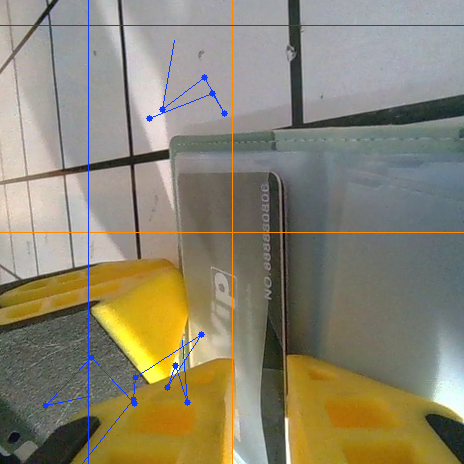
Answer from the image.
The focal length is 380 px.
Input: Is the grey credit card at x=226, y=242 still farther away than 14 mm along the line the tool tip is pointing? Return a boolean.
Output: True
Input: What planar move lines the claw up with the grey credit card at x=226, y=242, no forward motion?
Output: Go 9 mm left and 22 mm up.
